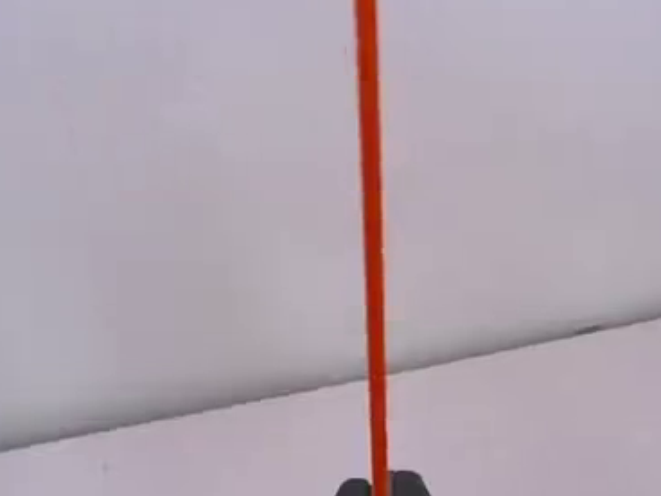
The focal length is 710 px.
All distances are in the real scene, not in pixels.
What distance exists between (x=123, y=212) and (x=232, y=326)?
0.126 metres

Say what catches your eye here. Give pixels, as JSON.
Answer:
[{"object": "strap", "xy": [367, 177]}]

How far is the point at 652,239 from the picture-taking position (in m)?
0.658

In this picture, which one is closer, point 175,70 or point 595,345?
point 175,70

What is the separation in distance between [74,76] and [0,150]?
59 mm

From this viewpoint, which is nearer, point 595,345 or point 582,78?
point 582,78

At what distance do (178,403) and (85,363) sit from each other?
0.271 ft

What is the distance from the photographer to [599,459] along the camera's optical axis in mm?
539

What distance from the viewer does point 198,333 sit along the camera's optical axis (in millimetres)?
523

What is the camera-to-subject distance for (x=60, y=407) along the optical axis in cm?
51.4

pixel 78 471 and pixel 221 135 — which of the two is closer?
pixel 221 135

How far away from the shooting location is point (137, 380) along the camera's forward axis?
0.526 m

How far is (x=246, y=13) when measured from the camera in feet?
1.361

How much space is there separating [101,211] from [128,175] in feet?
0.096

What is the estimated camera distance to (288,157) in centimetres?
47.4

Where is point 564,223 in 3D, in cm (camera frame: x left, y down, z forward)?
(-20.4, -2.1, 60.2)

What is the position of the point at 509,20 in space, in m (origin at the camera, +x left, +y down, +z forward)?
(-0.122, -0.155, 0.476)

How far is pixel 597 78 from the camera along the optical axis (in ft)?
1.734
